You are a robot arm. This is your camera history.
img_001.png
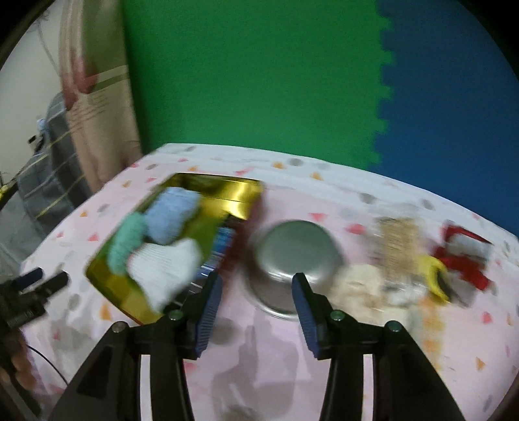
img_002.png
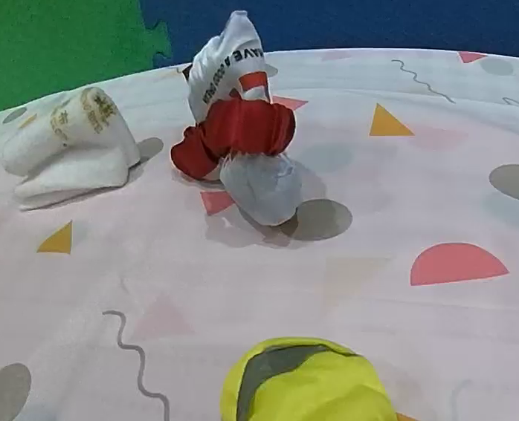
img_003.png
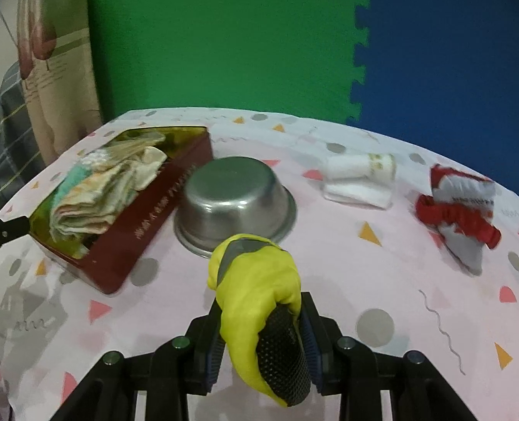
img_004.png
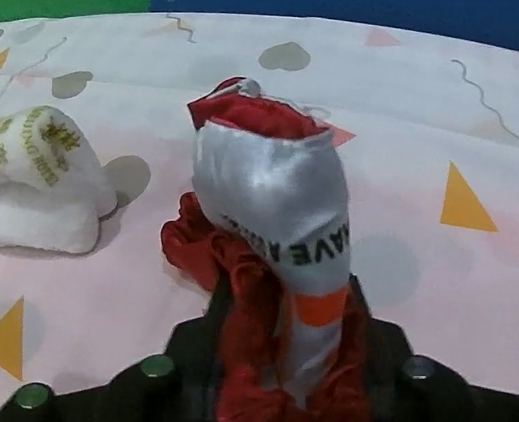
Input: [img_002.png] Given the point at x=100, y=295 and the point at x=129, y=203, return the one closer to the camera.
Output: The point at x=100, y=295.
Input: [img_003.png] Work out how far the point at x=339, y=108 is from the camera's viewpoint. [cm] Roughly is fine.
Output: About 40 centimeters.
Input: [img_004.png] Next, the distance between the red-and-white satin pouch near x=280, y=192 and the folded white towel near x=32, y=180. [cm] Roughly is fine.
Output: About 11 centimeters.
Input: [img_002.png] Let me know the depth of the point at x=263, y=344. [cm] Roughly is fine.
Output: About 12 centimeters.
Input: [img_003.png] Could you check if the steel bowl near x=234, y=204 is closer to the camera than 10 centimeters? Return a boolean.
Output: False
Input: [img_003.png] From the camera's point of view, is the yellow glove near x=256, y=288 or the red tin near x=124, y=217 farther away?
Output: The red tin.
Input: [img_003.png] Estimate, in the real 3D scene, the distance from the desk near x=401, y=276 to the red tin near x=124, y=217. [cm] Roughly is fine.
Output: About 25 centimeters.
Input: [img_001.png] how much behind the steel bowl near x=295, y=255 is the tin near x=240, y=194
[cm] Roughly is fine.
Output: About 12 centimeters.
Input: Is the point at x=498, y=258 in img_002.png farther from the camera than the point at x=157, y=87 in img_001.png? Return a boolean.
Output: False
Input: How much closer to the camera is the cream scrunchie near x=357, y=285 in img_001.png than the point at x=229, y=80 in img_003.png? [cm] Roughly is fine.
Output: 28 centimeters.
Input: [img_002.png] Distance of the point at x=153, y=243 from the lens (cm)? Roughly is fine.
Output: About 21 centimeters.
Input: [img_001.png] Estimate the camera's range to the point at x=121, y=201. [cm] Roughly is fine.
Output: About 37 centimeters.
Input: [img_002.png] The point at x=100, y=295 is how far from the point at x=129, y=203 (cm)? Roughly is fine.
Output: About 7 centimeters.
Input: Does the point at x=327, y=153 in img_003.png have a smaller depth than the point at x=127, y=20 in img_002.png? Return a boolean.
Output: True
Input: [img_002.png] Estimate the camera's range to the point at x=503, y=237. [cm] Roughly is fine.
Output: About 17 centimeters.
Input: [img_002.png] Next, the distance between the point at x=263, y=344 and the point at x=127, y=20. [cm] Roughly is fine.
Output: About 41 centimeters.
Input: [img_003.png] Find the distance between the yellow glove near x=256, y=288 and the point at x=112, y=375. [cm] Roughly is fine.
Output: About 6 centimeters.
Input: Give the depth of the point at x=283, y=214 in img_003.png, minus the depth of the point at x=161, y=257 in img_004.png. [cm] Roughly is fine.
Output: 6 centimeters.
